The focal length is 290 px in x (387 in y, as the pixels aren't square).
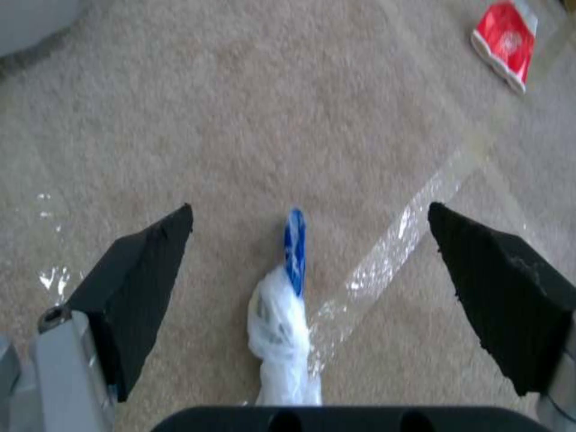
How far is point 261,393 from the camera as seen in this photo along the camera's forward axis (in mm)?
260

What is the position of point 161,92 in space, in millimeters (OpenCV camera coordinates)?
(-146, -105, 332)

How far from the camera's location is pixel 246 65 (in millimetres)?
389

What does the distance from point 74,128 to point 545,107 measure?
0.888 metres

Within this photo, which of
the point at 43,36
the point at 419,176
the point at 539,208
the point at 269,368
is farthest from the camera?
the point at 539,208

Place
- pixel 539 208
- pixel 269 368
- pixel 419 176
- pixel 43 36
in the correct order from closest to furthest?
pixel 269 368 → pixel 43 36 → pixel 419 176 → pixel 539 208

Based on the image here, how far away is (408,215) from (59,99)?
1.412 feet

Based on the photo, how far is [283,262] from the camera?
328mm

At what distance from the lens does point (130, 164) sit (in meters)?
0.298

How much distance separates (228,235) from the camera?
317mm

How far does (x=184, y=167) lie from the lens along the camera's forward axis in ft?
1.043

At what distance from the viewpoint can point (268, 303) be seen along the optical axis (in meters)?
0.275

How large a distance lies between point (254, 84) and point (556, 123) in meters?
0.708

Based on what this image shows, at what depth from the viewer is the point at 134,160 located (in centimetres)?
30.0

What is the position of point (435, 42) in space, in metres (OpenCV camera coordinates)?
(0.288, -0.253, 0.572)

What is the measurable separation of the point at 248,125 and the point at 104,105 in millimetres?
155

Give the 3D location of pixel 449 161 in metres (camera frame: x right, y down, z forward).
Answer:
(0.267, -0.066, 0.485)

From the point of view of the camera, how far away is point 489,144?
541 mm

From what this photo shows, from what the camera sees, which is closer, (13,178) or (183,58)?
(13,178)

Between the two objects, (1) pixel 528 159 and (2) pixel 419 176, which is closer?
(2) pixel 419 176

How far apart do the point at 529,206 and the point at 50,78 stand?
0.728 m

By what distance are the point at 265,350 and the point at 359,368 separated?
0.413 feet
